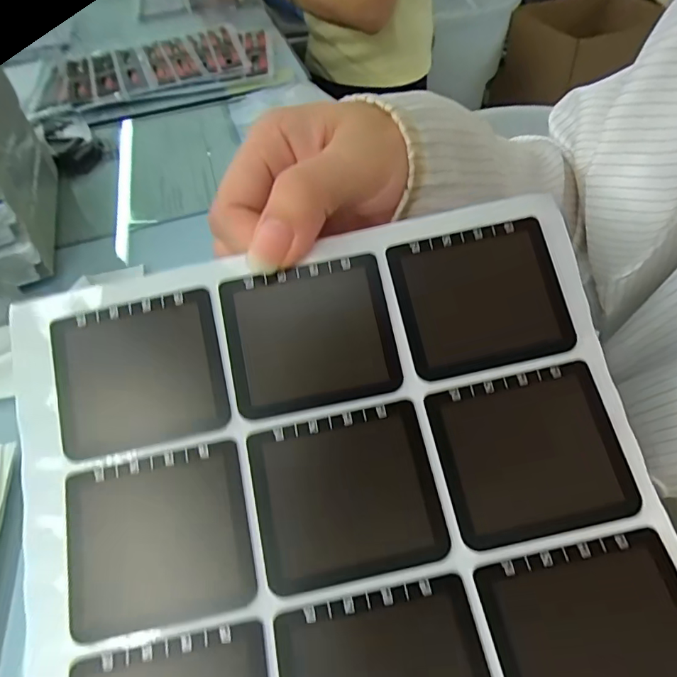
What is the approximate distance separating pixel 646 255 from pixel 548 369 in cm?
13.9

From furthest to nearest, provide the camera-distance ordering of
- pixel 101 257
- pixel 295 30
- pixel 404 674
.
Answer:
pixel 295 30 → pixel 101 257 → pixel 404 674

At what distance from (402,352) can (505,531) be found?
0.208ft

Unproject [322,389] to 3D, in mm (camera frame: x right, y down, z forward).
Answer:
(-5, 17, 159)

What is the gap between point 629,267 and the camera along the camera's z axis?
257 mm

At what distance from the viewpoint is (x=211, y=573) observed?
0.144m

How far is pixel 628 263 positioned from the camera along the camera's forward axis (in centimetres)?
25.6

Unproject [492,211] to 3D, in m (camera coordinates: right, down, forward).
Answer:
(0.055, -0.045, 0.169)

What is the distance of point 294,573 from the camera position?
0.141 m

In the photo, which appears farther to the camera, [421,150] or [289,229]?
[421,150]

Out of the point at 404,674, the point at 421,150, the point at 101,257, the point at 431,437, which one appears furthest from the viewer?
the point at 101,257

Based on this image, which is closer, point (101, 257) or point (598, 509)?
point (598, 509)

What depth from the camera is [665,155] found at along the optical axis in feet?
0.711

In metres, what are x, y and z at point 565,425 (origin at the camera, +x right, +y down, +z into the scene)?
(0.073, 0.028, 0.152)

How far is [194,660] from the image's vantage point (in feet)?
0.443

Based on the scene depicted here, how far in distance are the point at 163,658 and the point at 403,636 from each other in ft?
0.226

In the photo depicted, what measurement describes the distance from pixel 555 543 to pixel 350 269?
10.7cm

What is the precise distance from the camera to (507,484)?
0.148 metres

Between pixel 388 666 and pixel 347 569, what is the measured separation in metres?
0.026

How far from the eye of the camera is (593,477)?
14.7 cm

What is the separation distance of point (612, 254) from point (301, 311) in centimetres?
19.4

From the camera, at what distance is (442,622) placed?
0.134 meters
